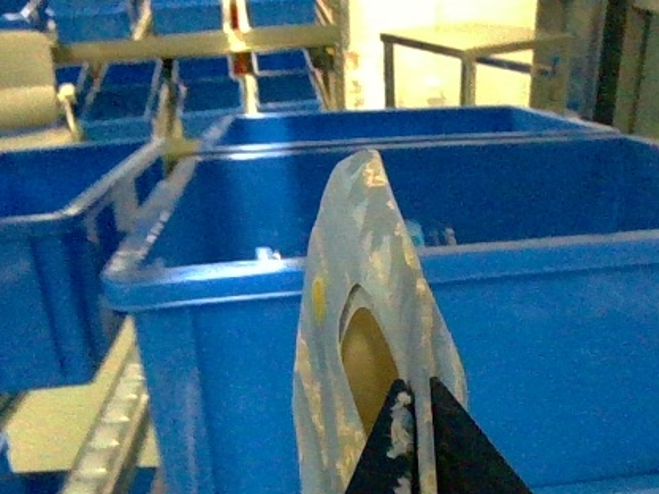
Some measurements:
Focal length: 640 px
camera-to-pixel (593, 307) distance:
343 mm
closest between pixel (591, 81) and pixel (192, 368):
pixel (192, 368)
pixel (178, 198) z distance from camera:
486 mm
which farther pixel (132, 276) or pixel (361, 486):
pixel (132, 276)
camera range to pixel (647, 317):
349 mm
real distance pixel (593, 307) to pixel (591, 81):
904 mm
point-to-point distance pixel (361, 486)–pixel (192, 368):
269 mm
